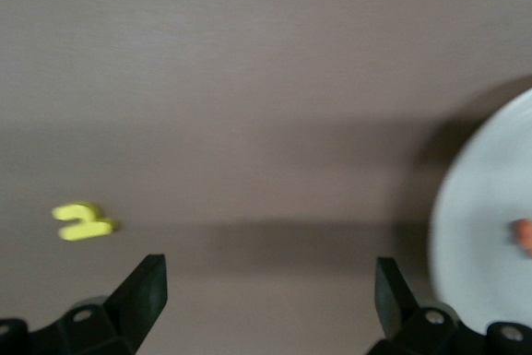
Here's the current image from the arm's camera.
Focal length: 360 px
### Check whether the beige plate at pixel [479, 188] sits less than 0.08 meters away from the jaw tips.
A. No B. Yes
A. No

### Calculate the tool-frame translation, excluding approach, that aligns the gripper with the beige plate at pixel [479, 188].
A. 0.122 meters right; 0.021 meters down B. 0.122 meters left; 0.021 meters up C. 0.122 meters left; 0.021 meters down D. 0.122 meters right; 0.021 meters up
D. 0.122 meters right; 0.021 meters up

